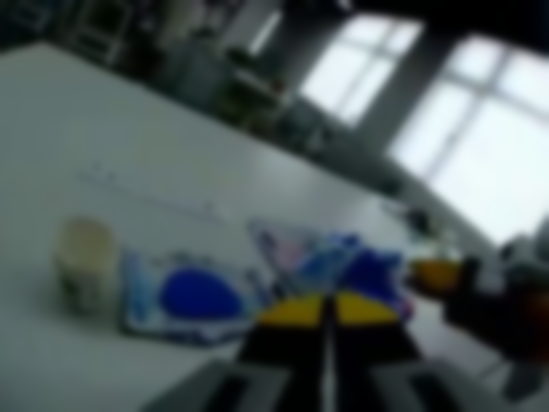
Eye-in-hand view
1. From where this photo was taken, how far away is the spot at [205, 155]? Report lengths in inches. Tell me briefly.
27.7 in.
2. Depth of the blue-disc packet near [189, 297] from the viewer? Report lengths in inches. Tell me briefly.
It's about 12.4 in away.
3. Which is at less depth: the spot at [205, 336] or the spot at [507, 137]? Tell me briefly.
The nearer one is the spot at [205, 336].
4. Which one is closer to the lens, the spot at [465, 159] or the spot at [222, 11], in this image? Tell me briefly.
That would be the spot at [465, 159].
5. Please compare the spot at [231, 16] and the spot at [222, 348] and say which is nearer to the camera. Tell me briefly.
The spot at [222, 348] is nearer the lens.
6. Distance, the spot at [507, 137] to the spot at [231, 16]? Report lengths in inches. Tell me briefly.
That's roughly 219.9 in.
